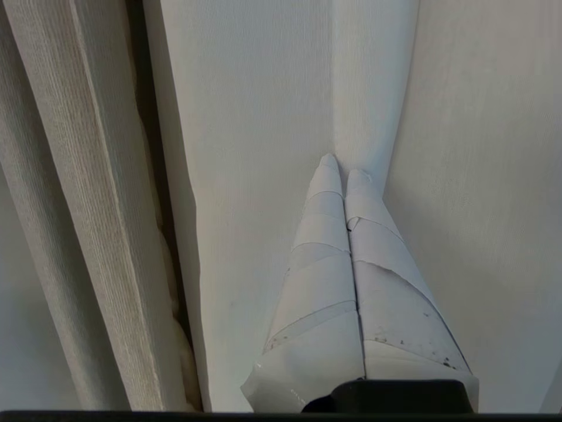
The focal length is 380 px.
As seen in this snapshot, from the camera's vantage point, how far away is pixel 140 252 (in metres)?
0.24

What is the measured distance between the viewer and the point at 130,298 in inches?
10.42

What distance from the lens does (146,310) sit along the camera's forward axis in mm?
260

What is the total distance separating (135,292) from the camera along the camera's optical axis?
258 mm

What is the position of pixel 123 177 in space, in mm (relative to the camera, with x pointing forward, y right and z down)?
(219, -87, -19)

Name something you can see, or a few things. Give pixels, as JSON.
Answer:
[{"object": "coarser beige drape", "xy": [70, 175]}, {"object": "white curtain", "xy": [263, 116]}]

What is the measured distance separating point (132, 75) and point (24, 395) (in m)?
0.71

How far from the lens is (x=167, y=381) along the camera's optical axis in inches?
11.02

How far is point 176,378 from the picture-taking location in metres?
0.28

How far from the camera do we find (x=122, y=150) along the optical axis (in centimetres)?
21.3

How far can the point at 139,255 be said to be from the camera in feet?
0.80

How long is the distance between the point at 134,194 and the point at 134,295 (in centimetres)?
7.5

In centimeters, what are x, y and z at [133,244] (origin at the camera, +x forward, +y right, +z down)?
(23.9, -9.0, 2.1)
